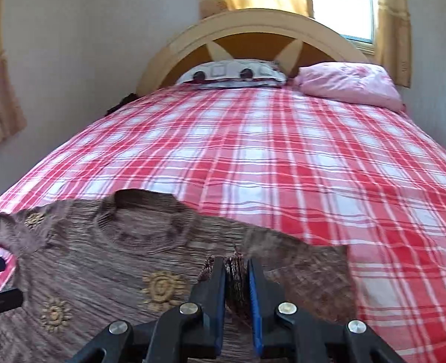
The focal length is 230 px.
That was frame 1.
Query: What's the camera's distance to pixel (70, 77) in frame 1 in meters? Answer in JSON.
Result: {"answer_m": 1.49}
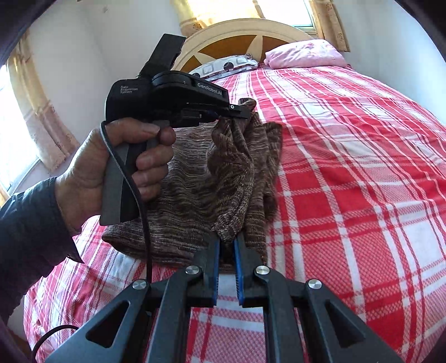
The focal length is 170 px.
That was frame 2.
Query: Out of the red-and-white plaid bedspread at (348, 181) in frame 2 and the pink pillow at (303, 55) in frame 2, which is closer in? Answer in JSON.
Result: {"answer": "red-and-white plaid bedspread"}
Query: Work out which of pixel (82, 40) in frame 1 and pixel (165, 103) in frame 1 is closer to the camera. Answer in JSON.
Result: {"answer": "pixel (165, 103) in frame 1"}
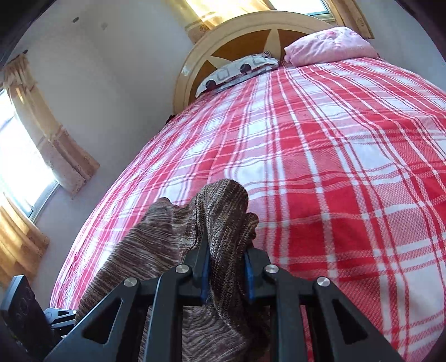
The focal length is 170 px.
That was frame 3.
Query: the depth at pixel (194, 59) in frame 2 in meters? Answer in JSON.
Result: {"answer_m": 1.28}
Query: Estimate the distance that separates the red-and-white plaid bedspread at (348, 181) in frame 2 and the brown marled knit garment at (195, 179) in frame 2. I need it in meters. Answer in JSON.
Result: {"answer_m": 0.17}
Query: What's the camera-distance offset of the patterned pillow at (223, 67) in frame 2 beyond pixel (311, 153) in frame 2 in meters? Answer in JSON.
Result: {"answer_m": 0.86}
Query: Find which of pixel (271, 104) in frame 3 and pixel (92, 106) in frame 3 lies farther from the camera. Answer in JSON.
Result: {"answer": "pixel (92, 106) in frame 3"}
